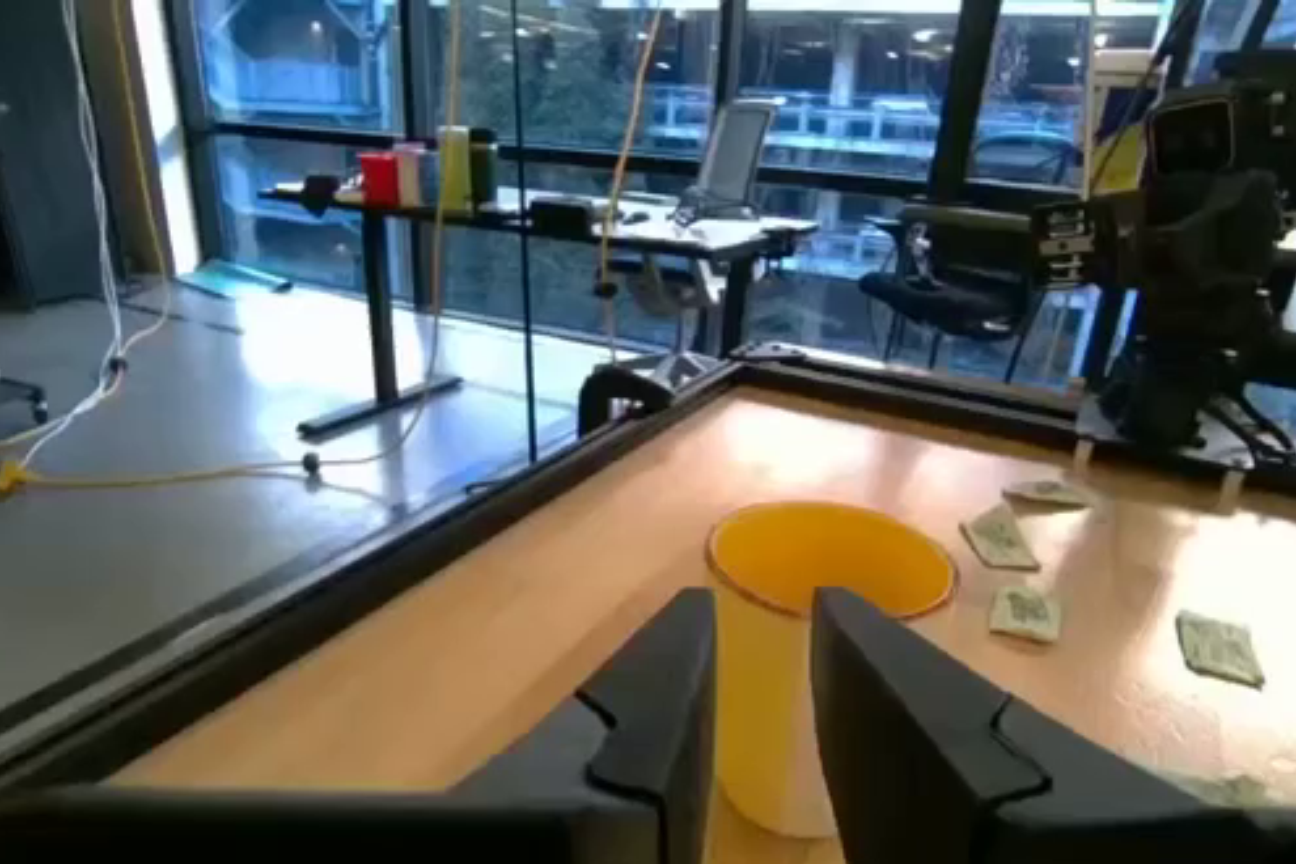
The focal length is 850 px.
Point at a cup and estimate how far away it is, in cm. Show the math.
Pixel: (792, 548)
Endpoints: (721, 785), (858, 508)
Span in the image = √((858 − 721)² + (785 − 508)²) = 309 px
Actual span ≈ 11.4 cm
Distance from the camera = focal length × actual span ÷ span in the image = 850 × 11.4 ÷ 309 = 31.4 cm
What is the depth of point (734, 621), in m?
0.269
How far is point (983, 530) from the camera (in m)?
0.555
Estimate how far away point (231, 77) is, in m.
3.894
